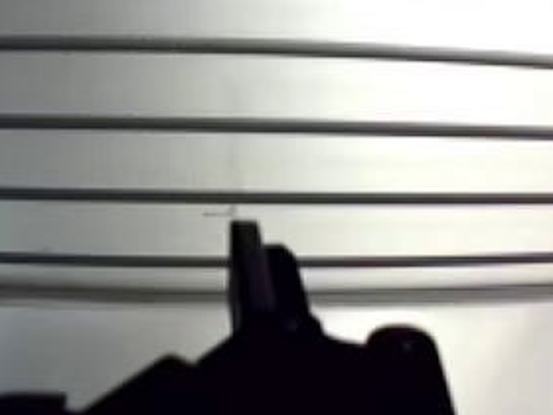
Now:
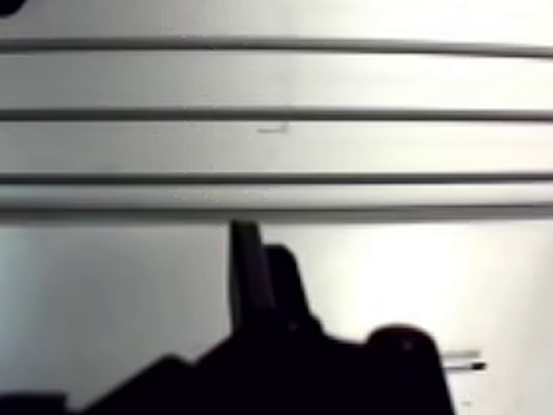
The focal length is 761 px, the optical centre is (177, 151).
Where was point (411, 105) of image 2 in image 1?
[373, 189]
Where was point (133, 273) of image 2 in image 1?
[72, 351]
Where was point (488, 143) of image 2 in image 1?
[457, 226]
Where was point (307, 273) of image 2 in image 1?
hidden
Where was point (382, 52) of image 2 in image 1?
[342, 133]
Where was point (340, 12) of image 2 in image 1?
[296, 91]
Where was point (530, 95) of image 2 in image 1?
[506, 177]
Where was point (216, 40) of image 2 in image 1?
[157, 119]
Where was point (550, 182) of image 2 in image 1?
[523, 264]
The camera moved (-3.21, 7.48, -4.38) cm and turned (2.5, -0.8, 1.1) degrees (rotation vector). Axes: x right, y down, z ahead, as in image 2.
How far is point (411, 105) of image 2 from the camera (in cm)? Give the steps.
Match in image 1: (373, 189)
Lens distortion: too large to triangulate
Depth ~ 51.9 cm
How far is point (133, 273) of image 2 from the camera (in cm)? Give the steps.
Match in image 1: (72, 351)
Lens distortion: too large to triangulate
Depth ~ 56.2 cm
